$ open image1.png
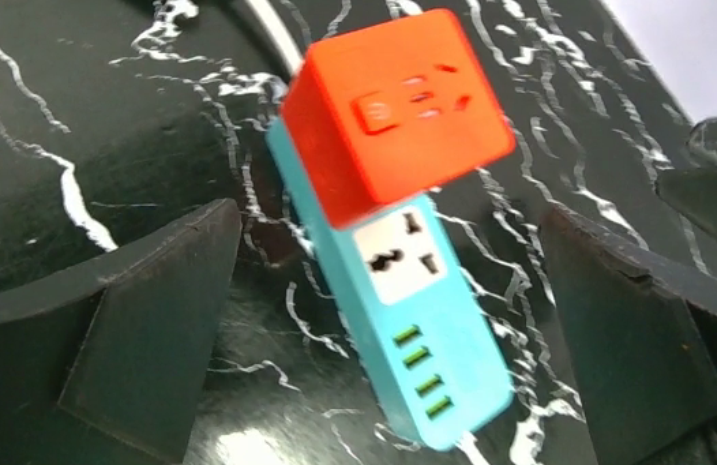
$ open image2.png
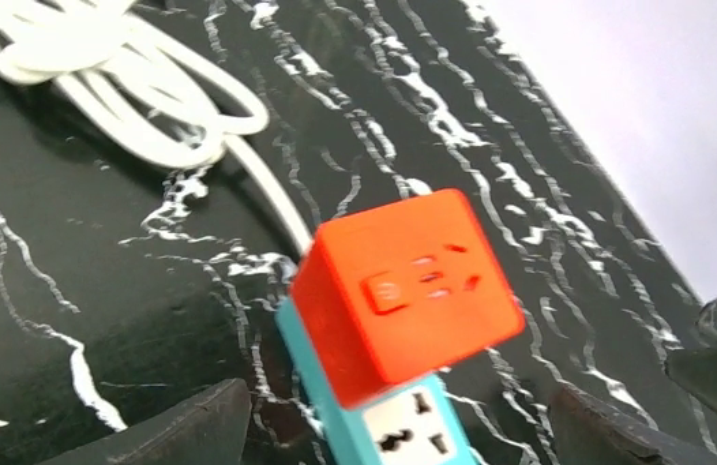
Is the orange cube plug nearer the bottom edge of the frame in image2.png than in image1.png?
yes
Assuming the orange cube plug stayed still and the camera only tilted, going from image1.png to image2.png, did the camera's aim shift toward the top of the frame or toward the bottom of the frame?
toward the top of the frame
